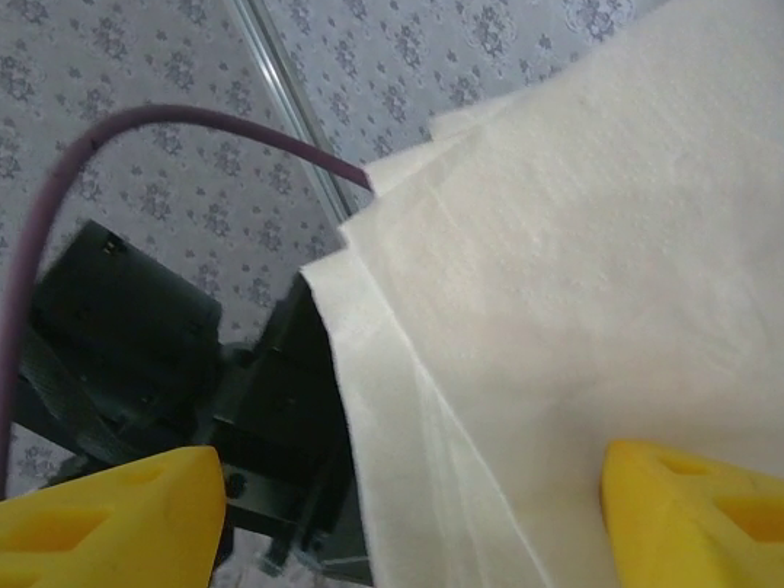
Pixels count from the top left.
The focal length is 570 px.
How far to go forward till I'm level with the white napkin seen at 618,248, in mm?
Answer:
Around 23 mm to go.
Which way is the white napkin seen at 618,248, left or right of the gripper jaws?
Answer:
Right.
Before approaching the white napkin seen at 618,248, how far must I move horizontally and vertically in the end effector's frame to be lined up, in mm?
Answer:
Go 37 mm right and 30 mm up.
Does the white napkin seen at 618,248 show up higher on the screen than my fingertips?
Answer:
Yes.
